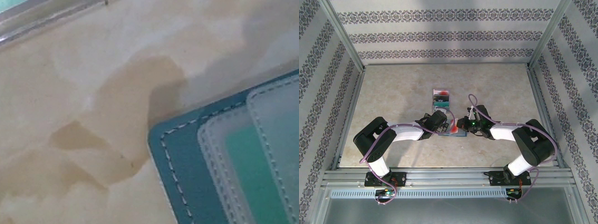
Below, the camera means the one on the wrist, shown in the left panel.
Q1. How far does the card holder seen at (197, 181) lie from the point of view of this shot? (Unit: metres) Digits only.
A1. 0.108

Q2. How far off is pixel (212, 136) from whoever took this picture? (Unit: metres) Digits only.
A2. 0.108

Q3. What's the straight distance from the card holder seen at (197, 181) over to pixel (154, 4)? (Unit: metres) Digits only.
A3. 0.050

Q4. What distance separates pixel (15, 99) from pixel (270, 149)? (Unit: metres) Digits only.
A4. 0.070

